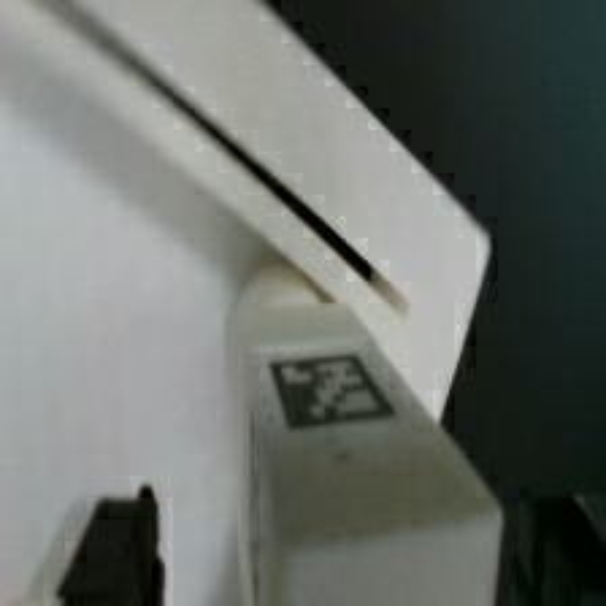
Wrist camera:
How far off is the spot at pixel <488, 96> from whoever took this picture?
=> ~15.2 cm
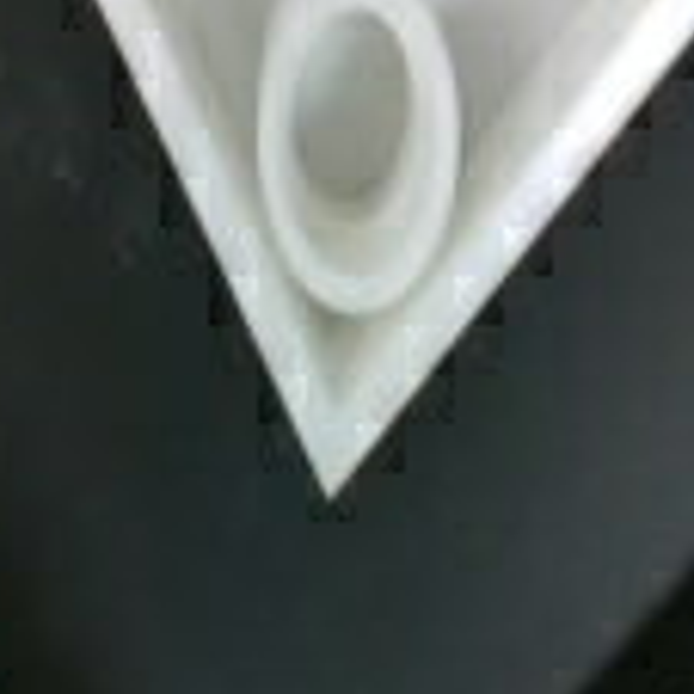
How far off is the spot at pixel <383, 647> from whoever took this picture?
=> ~20.3 cm
